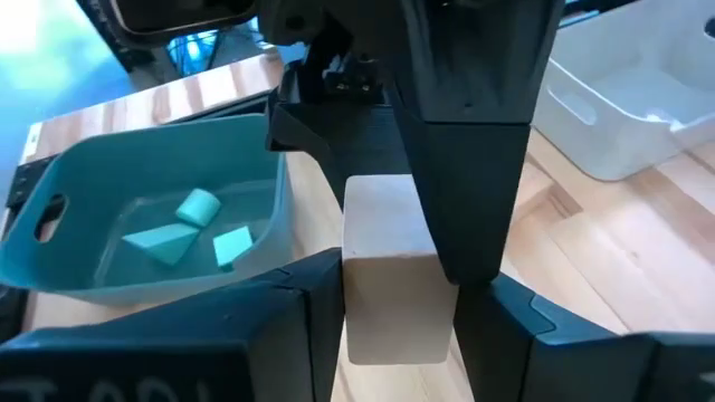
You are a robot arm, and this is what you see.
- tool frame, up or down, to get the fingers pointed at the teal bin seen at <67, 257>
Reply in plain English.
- To aim directly at the teal bin seen at <67, 257>, the end effector must shift, in its own frame, down.
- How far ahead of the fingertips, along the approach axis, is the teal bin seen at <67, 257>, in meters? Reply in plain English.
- The forward offset of the teal bin seen at <67, 257> from the gripper's fingertips along the gripper's axis is 0.184 m.
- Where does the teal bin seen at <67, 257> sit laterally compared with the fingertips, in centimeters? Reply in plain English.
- In the left-right direction, the teal bin seen at <67, 257> is displaced from the claw by 27.0 cm to the left.
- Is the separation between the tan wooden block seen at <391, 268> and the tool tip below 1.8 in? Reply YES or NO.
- YES
